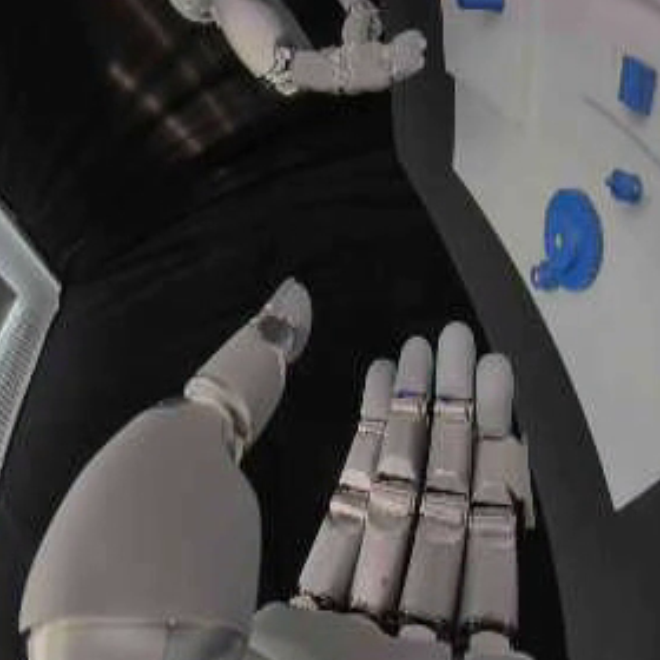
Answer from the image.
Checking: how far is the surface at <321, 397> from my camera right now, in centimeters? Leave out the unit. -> 72
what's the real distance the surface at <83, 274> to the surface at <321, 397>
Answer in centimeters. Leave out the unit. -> 161
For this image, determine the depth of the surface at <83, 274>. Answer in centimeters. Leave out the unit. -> 149
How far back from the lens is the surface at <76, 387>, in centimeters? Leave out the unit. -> 103
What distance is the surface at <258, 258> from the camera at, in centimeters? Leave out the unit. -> 100
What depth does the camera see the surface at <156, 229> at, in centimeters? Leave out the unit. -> 135
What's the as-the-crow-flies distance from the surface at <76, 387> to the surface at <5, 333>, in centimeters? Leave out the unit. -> 77
